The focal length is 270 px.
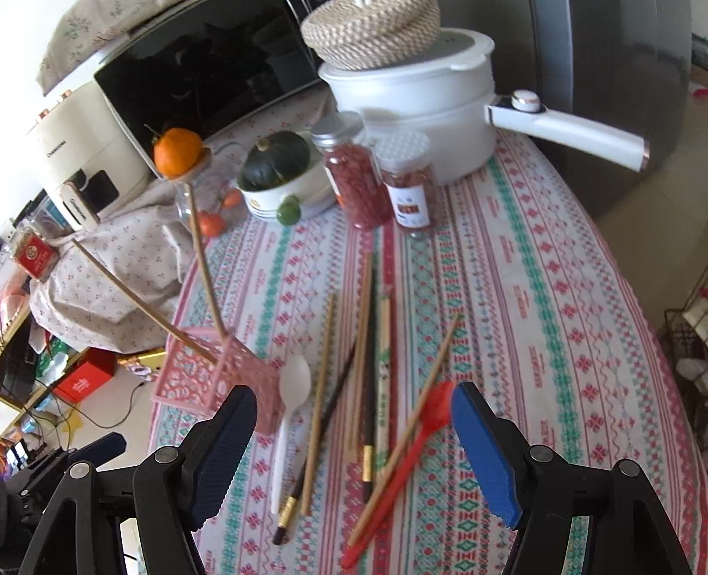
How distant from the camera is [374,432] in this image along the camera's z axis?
0.903 ft

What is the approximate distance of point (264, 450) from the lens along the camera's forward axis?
293mm

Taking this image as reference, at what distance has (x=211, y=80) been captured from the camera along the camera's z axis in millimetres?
430

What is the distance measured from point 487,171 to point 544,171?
89mm

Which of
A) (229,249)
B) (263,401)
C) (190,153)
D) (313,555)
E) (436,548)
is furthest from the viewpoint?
(229,249)

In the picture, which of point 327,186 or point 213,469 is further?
point 327,186

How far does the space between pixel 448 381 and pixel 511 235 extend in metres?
0.198

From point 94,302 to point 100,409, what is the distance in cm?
49.7

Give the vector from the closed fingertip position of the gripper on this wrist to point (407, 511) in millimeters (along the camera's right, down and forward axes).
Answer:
(42, 142, 96)

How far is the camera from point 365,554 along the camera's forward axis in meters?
0.210

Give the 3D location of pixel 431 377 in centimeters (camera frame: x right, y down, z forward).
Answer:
(6.9, 7.4, 28.5)

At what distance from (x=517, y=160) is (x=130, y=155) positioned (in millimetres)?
736

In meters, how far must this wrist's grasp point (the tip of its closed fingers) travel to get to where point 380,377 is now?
0.180

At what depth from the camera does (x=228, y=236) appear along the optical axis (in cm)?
51.0

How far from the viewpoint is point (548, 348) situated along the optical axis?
0.268 metres

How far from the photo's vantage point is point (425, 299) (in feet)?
1.123

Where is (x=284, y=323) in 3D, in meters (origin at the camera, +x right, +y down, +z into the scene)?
(-0.084, 0.032, 0.377)

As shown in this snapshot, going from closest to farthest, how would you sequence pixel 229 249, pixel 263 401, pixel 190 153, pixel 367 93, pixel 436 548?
pixel 436 548 < pixel 263 401 < pixel 367 93 < pixel 190 153 < pixel 229 249

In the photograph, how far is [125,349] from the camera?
2.203ft

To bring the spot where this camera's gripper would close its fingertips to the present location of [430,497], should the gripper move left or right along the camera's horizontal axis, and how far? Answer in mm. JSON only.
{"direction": "right", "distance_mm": 61}

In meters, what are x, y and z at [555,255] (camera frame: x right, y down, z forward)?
(0.229, -0.047, 0.320)

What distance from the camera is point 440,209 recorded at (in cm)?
37.5

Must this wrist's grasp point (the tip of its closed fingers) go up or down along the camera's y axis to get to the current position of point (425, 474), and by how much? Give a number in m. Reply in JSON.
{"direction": "down", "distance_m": 0.114}

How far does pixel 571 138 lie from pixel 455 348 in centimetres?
28.9

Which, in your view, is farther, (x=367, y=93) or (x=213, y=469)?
(x=367, y=93)

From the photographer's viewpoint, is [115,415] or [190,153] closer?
[190,153]

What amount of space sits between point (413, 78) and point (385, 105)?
5.0 cm
